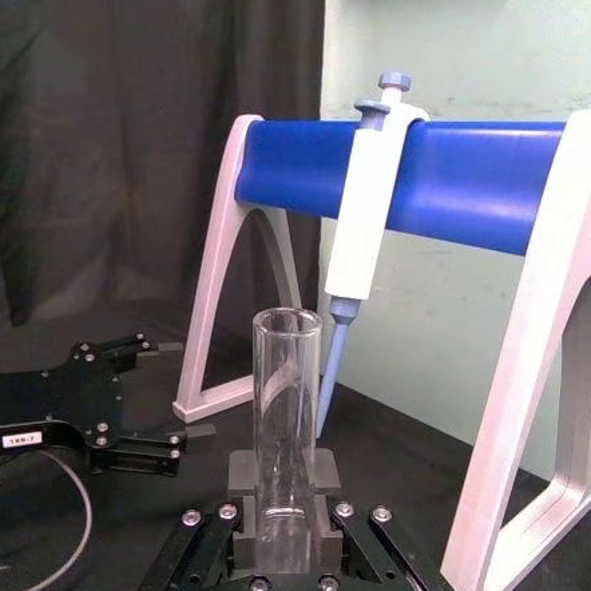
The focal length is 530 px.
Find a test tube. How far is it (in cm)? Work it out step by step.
Pixel: (285, 322)
Edge pixels: (254, 440), (314, 440)
Size in the image = 314 - 254 = 60 px
True size ≈ 1.6 cm
Depth = focal length × true size / size in the image = 530 × 1.6 / 60 = 14.1 cm
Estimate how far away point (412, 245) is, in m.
0.800
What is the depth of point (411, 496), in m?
0.404
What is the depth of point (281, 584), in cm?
10.0
